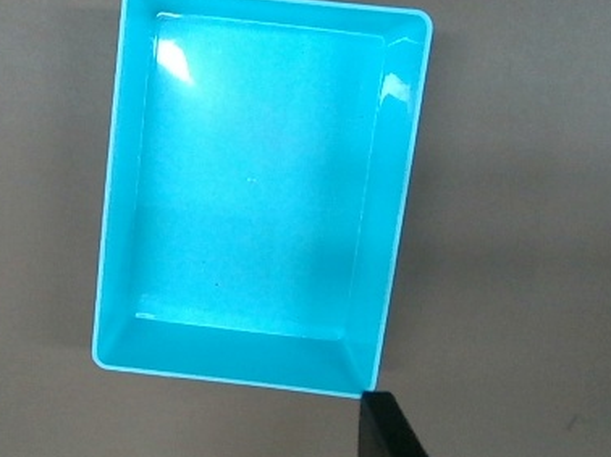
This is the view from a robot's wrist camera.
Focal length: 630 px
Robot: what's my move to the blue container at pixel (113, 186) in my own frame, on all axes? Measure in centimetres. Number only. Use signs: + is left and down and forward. (7.4, -3.4, 36.7)
